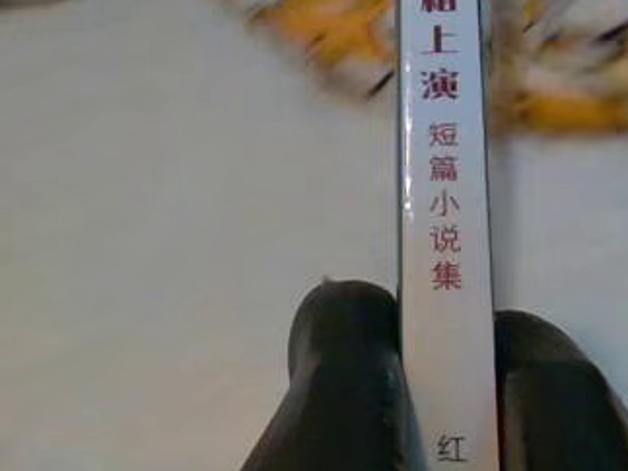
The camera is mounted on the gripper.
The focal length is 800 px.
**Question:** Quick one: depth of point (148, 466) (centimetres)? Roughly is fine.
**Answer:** 32 centimetres

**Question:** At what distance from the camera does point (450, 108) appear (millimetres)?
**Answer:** 94 millimetres

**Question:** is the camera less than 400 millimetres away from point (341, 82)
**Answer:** no

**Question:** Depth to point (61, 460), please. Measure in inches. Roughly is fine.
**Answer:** 13 inches

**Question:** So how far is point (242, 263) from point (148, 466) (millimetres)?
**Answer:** 133 millimetres

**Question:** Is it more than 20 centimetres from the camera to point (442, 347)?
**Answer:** no

